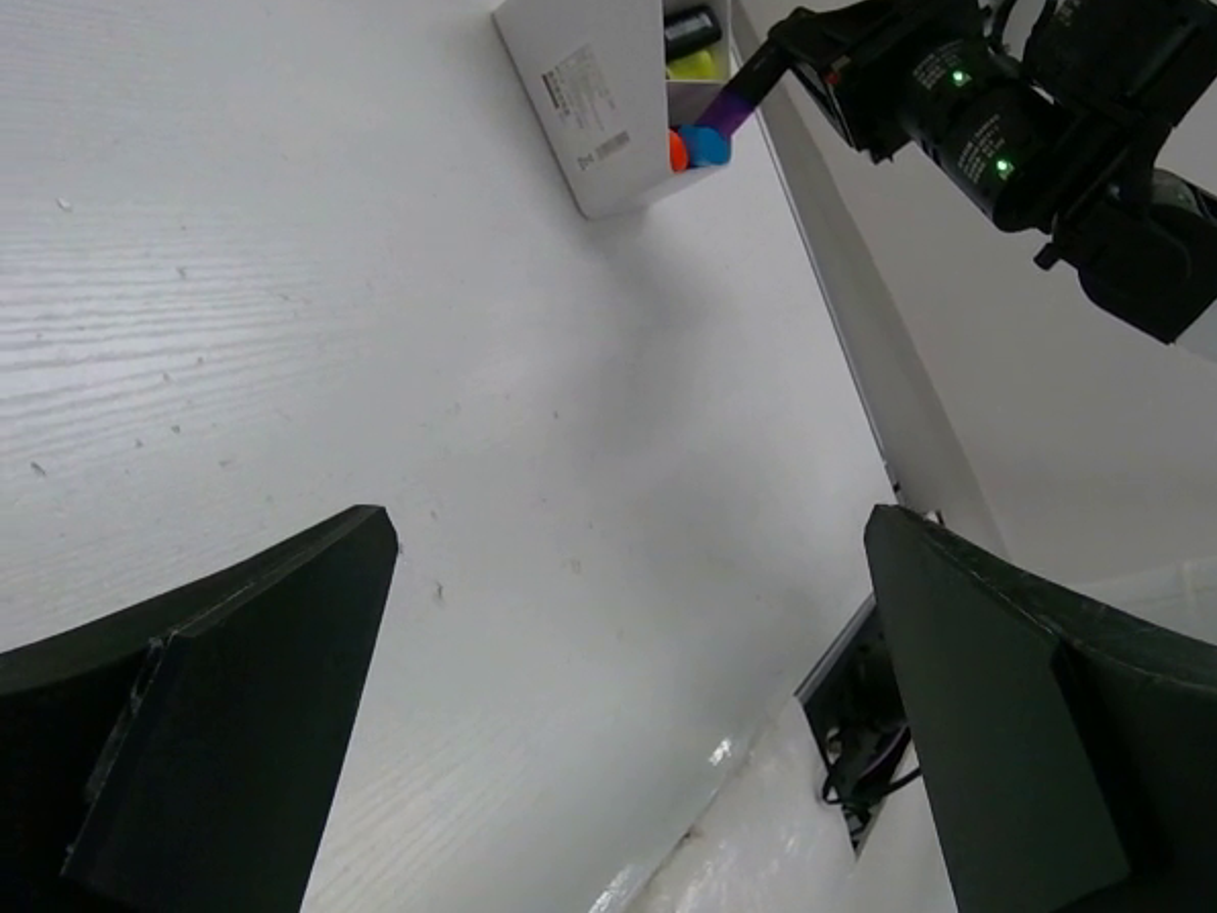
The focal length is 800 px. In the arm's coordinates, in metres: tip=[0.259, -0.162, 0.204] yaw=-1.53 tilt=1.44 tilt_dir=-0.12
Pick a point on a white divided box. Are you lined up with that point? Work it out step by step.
White divided box: pixel (582, 23)
Going straight down, the gripper lands at: (185, 660)
Error right in the image ≈ 0.099 m
Error up in the image ≈ 0.369 m
Image right, in the arm's axes = (cos(yaw), sin(yaw)) = (cos(-1.53), sin(-1.53)) = (0.041, -0.999)
Image up, in the arm's axes = (-sin(yaw), cos(yaw)) = (0.999, 0.041)
Move = error right · image right + error up · image up = 0.099 · (0.041, -0.999) + 0.369 · (0.999, 0.041) = (0.373, -0.084) m
Goal = tip + move = (0.259, -0.162) + (0.373, -0.084) = (0.632, -0.246) m
Distance to move = √(0.373² + (-0.084)²) = 0.382 m
Lined up (within 0.02 m)? 0.382 ≥ 0.02, so no
